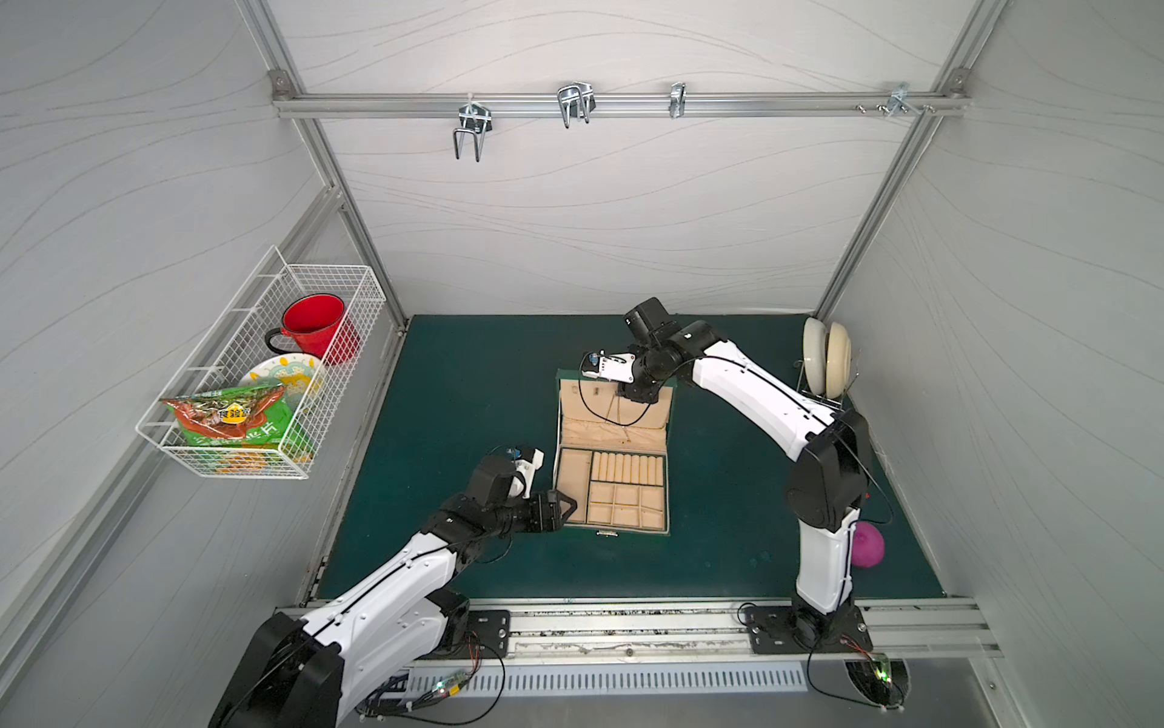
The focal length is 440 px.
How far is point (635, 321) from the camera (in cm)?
70.8
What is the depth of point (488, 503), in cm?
66.0
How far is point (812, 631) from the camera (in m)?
0.651
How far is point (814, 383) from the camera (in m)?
0.962
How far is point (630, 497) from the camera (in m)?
0.862
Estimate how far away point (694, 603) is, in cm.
78.9
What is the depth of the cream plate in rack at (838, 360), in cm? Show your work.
True span ≈ 16.3 cm
Opposite edges: (838, 323), (838, 397)
Apparent span = 397 - 323 = 74 px
Distance = focal length × true span / apparent span = 440 × 16.3 / 74 = 96.9 cm
